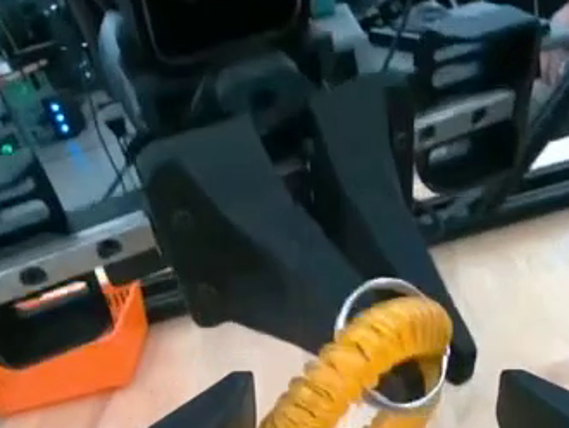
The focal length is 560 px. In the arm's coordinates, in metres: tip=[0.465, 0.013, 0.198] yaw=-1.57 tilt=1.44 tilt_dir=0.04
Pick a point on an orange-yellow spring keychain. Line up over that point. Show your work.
Orange-yellow spring keychain: pixel (402, 330)
Spot straight below the gripper: (371, 389)
Error right in the picture ≈ 0.009 m
Error up in the picture ≈ -0.004 m
Picture right, in the arm's axes = (cos(yaw), sin(yaw)) = (cos(-1.57), sin(-1.57)) = (0.001, -1.000)
Picture up, in the arm's axes = (-sin(yaw), cos(yaw)) = (1.000, 0.001)
Move = error right × picture right + error up × picture up = 0.009 × (0.001, -1.000) + (-0.004) × (1.000, 0.001) = (-0.004, -0.009) m
Target = tip + move = (0.465, 0.013) + (-0.004, -0.009) = (0.461, 0.004) m
Distance to move = √((-0.004)² + (-0.009)²) = 0.010 m
Already lined up (within 0.02 m)? 0.010 < 0.02, so yes
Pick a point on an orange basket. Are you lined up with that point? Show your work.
Orange basket: pixel (92, 370)
Spot straight below the gripper: (371, 389)
Error right in the picture ≈ -0.254 m
Error up in the picture ≈ 0.298 m
Picture right, in the arm's axes = (cos(yaw), sin(yaw)) = (cos(-1.57), sin(-1.57)) = (0.001, -1.000)
Picture up, in the arm's axes = (-sin(yaw), cos(yaw)) = (1.000, 0.001)
Move = error right × picture right + error up × picture up = -0.254 × (0.001, -1.000) + 0.298 × (1.000, 0.001) = (0.298, 0.254) m
Target = tip + move = (0.465, 0.013) + (0.298, 0.254) = (0.763, 0.267) m
Distance to move = √(0.298² + 0.254²) = 0.392 m
Lined up (within 0.02 m)? 0.392 ≥ 0.02, so no
